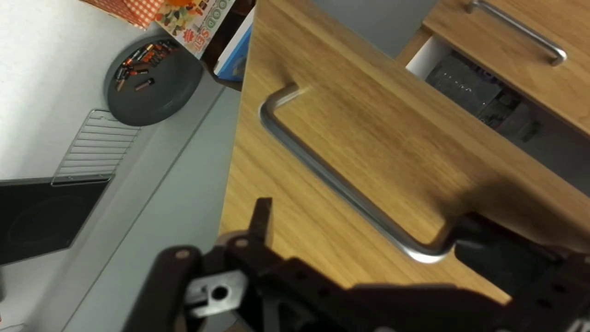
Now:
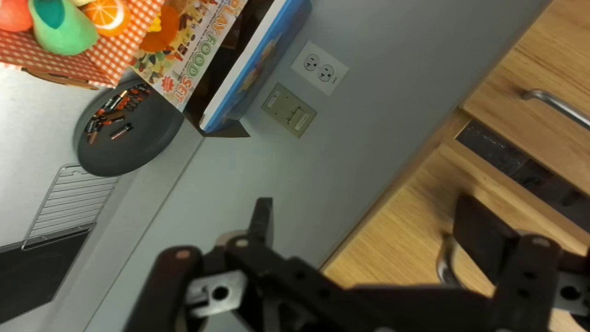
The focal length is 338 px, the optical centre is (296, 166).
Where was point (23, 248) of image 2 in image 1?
[52, 184]
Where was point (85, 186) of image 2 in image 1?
[110, 133]
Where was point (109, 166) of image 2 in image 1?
[132, 115]
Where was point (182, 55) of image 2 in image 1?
[202, 10]
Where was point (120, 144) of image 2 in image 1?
[142, 97]
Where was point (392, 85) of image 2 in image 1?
[384, 51]
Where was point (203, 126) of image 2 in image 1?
[216, 71]
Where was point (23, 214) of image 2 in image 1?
[56, 149]
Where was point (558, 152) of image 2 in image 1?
[492, 52]
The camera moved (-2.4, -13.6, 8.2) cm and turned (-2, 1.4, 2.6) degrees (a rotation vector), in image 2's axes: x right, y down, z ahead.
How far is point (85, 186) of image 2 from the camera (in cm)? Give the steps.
Match in image 1: (110, 133)
Lens distortion: small
Corrected for the turn = (110, 133) rotated by (2, -1.4, -2.6) degrees = (97, 129)
Parallax in y = 129 - 186 = -57 px
Pixels from centre = 129 - 166 = -37 px
Depth = (focal length · move down - pixels from centre · move ahead) / parallax = (338 · (-13.6) - (-37) · 8.2) / (-57) = (-4596.8 - (-303.4)) / (-57) = -4293.4 / (-57) = 75.3 cm
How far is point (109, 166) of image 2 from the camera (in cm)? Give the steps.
Match in image 1: (132, 115)
Lens distortion: small
Corrected for the turn = (132, 115) rotated by (2, -1.4, -2.6) degrees = (118, 110)
Parallax in y = 110 - 166 = -56 px
Pixels from centre = 110 - 166 = -56 px
Depth = (focal length · move down - pixels from centre · move ahead) / parallax = (338 · (-13.6) - (-56) · 8.2) / (-56) = (-4596.8 - (-459.2)) / (-56) = -4137.6 / (-56) = 73.9 cm
